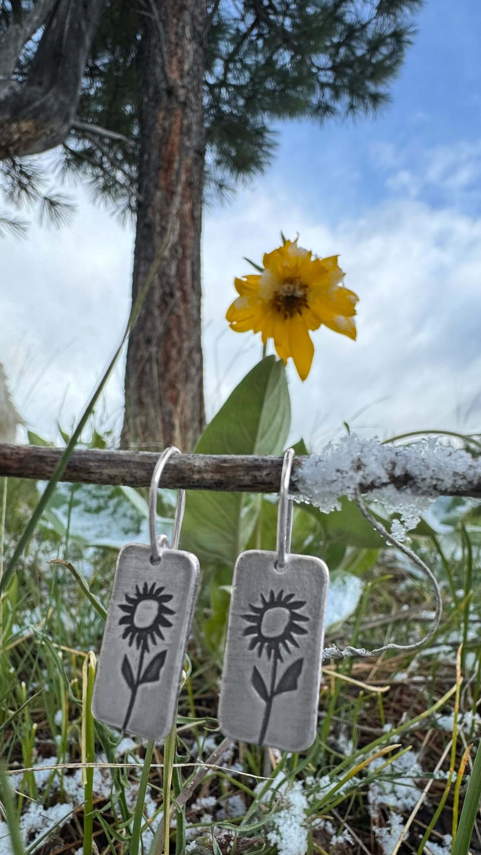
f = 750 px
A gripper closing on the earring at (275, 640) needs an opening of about 1.1 centimetres.
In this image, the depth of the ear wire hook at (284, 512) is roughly 8.6 centimetres.
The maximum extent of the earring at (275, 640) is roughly 3.4 centimetres.
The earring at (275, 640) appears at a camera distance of 8.7 centimetres.
